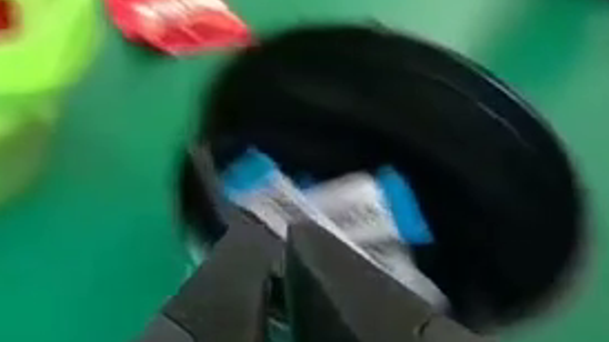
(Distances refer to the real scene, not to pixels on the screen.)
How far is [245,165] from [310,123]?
0.039 metres

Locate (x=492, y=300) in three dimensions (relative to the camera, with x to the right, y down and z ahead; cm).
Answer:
(7.6, 5.3, 31.1)

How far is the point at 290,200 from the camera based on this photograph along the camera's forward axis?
0.313 meters

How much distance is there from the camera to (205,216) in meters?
0.249

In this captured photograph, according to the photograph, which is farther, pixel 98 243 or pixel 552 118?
pixel 552 118

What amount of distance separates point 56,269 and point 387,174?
0.161m

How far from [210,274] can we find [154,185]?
29.4cm

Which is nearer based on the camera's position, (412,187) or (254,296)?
(254,296)

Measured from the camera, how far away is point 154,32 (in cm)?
44.5

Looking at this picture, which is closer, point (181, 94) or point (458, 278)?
point (458, 278)

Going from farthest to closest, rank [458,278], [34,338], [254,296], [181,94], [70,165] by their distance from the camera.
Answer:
[181,94]
[70,165]
[458,278]
[34,338]
[254,296]

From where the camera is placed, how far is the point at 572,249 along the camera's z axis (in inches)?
10.35

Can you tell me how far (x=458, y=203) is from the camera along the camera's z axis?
0.333m

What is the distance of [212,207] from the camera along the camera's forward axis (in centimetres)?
23.6

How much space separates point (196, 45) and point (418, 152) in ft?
0.584

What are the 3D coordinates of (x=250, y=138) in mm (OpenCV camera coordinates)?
(-25, -15, 324)

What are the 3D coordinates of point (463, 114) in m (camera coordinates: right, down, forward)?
(0.067, -0.025, 0.321)

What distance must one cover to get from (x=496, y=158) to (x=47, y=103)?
0.191 m

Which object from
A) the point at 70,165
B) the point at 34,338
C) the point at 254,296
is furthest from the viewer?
the point at 70,165

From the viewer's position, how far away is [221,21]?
47.1cm

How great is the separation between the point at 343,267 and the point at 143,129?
12.66 inches

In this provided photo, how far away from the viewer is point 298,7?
50.9 centimetres

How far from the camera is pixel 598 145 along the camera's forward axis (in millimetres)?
489
